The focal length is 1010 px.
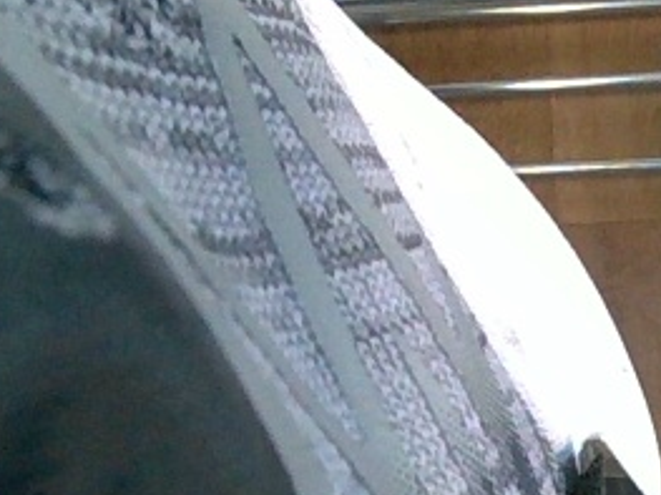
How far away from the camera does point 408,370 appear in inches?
2.91

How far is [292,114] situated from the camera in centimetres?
7.9

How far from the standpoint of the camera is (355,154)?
0.08 meters

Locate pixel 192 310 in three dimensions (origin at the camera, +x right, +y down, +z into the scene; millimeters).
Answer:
(-8, 4, 63)

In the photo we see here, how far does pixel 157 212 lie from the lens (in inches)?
2.53

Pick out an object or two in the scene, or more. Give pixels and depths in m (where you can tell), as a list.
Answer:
- grey sneaker (147, 99): 0.068 m
- white sole (496, 252)

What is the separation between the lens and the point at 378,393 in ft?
0.23

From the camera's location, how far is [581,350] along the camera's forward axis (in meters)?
0.11

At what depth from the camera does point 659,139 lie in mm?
638

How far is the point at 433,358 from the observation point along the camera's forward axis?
78mm

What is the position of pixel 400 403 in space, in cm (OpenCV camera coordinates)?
(0.5, 1.1, 7.1)
